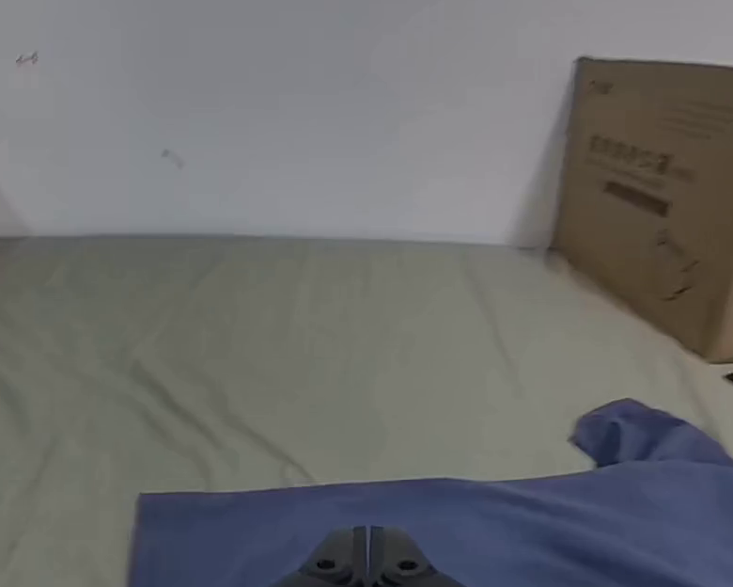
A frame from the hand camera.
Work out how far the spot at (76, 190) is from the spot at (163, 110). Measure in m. 0.264
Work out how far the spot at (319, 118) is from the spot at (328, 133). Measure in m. 0.038
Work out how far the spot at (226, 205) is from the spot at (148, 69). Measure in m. 0.343
